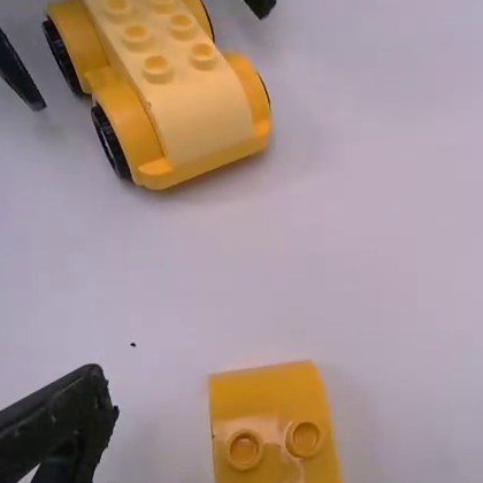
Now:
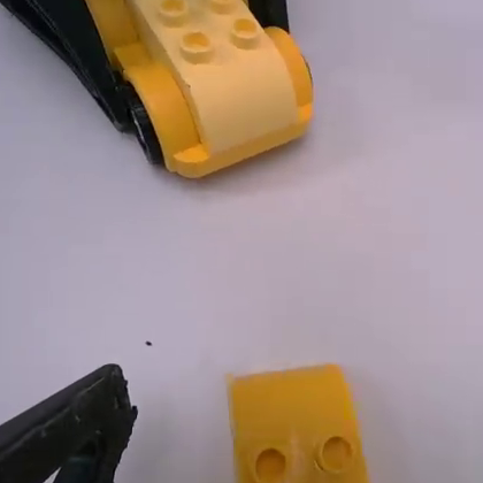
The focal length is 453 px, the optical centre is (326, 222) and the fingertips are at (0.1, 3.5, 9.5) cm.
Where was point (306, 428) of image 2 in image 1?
[278, 415]
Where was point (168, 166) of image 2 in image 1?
[135, 179]
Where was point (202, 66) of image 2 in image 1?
[163, 86]
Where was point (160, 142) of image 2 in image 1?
[126, 156]
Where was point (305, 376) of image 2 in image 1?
[278, 370]
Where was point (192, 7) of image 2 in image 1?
[153, 34]
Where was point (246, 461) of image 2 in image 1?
[223, 449]
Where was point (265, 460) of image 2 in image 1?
[238, 444]
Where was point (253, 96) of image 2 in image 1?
[211, 112]
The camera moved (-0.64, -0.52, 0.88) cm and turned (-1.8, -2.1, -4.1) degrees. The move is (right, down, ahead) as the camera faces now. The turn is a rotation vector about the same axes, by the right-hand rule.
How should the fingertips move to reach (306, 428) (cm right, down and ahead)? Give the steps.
Match in image 1: (278, 415)
Lens distortion: small
Without the rotation = (278, 415) rotated by (1.8, 2.1, 4.1) degrees = (282, 394)
Parallax in y = 394 − 428 = -34 px
Pixels from centre = 394 − 222 = 172 px
Depth = (focal length × move down − pixels from centre × move ahead) / parallax = (453 × (-0.52) − 172 × 0.88) / (-34) = (-235.56 − 151.36) / (-34) = -386.92 / (-34) = 11.4 cm
Right of the camera = (x − centre x) × depth / focal length = (306 − 326) × 11.4 / 453 = -0.5 cm
Down from the camera = (y − centre y) × depth / focal length = (428 − 222) × 11.4 / 453 = 5.2 cm
From the fingertips = (right, down, depth) − fingertips = (-0.5, 5.2, 11.4) − (0.1, 3.5, 9.5) = (-0.6, 1.7, 1.9) cm
Between the fingers? no
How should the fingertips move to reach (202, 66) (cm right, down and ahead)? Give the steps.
Match in image 1: (163, 86)
Lens distortion: small, but there's too little parallax to triangulate reliably
Depth ≈ 13.6 cm
Right of the camera = (x − centre x) × depth / focal length = (202 − 326) × 13.6 / 453 = -3.7 cm
Down from the camera = (y − centre y) × depth / focal length = (66 − 222) × 13.6 / 453 = -4.7 cm
From the fingertips = (right, down, depth) − fingertips = (-3.7, -4.7, 13.6) − (0.1, 3.5, 9.5) = (-3.8, -8.2, 4.1) cm
Between the fingers? no
